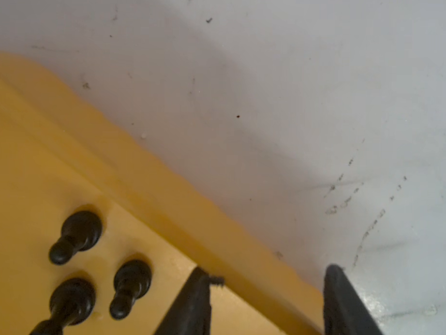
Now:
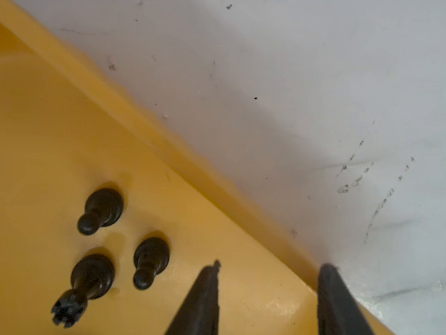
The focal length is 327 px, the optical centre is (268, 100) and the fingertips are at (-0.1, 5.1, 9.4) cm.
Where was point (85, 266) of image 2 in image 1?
[63, 292]
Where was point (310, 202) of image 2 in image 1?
[296, 224]
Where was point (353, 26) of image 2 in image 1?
[342, 38]
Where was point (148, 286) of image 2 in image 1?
[125, 315]
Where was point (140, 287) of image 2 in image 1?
[116, 317]
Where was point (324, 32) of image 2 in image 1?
[311, 45]
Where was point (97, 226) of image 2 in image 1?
[72, 253]
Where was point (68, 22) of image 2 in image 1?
[39, 39]
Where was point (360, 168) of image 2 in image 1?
[349, 189]
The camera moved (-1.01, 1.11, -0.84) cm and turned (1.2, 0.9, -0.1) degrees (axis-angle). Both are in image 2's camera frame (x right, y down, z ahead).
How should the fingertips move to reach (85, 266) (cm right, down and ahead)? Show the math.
Same point in image 1: (63, 292)
Lens distortion: small
With the camera's turn undone = (63, 292) rotated by (-1.2, -0.9, 0.1) degrees = (53, 303)
Disparity in y = 303 − 266 = 37 px
Pixels from centre = 303 − 100 = 203 px
Depth = (focal length × move down − pixels from centre × move ahead) / disparity = (327 × 1.11 − 203 × (-0.84)) / 37 = (362.97 − (-170.52)) / 37 = 533.49 / 37 = 14.4 cm
Right of the camera ≈ -8.1 cm
Down from the camera ≈ 6.8 cm
From the fingertips = (right, down, depth) − fingertips = (-8.1, 6.8, 14.4) − (-0.1, 5.1, 9.4) = (-8.0, 1.7, 5.0) cm
Would closing now pinch that exact spot? no
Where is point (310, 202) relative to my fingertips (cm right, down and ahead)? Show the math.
Same point in image 1: (296, 224)
Lens distortion: small
With the camera's turn undone = (296, 224) rotated by (-1.2, -0.9, 0.1) degrees = (291, 232)
Disparity in y = 232 − 202 = 30 px
Pixels from centre = 232 − 100 = 132 px
Depth = (focal length × move down − pixels from centre × move ahead) / disparity = (327 × 1.11 − 132 × (-0.84)) / 30 = (362.97 − (-110.88)) / 30 = 473.85 / 30 = 15.8 cm
Right of the camera ≈ 2.0 cm
Down from the camera ≈ 4.6 cm
From the fingertips = (right, down, depth) − fingertips = (2.0, 4.6, 15.8) − (-0.1, 5.1, 9.4) = (2.1, -0.5, 6.4) cm
Would closing now pinch that exact spot? no
